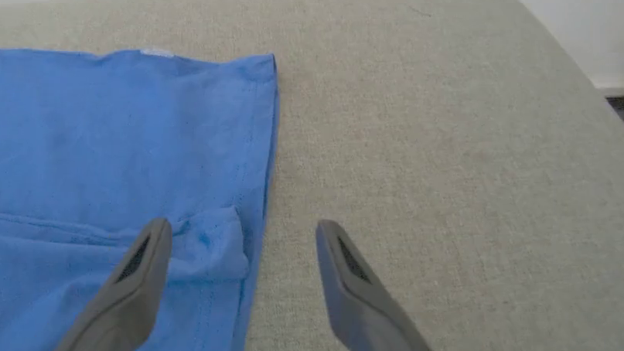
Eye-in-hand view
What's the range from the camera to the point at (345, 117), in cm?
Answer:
Approximately 26.1 cm
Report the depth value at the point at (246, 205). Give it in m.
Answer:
Approximately 0.209 m
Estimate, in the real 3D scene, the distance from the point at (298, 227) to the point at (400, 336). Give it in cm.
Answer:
Approximately 13.7 cm
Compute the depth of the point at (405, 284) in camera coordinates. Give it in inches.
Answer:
Approximately 7.9 in
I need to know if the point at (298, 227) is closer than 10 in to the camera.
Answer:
Yes
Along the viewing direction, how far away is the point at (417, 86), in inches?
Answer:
Approximately 11.4 in
